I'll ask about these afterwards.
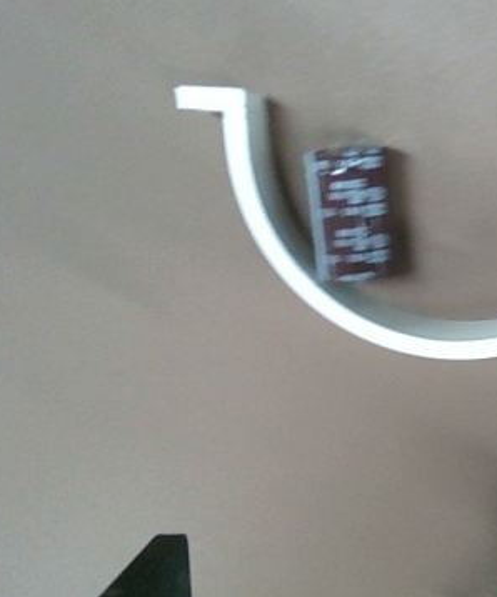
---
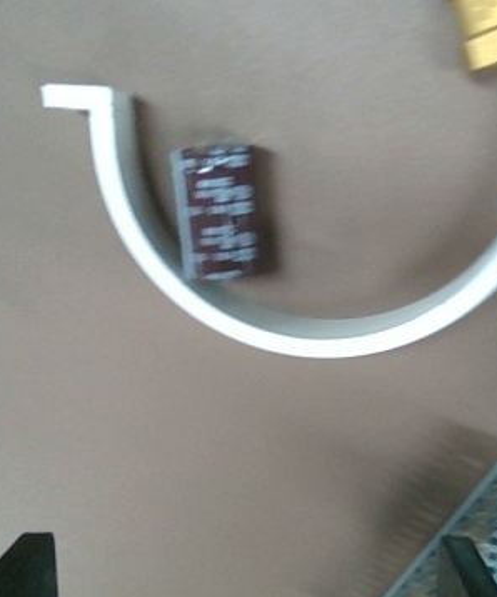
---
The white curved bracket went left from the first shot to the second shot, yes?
Yes.

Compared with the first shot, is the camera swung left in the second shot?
No.

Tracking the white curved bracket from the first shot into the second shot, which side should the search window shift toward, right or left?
Left.

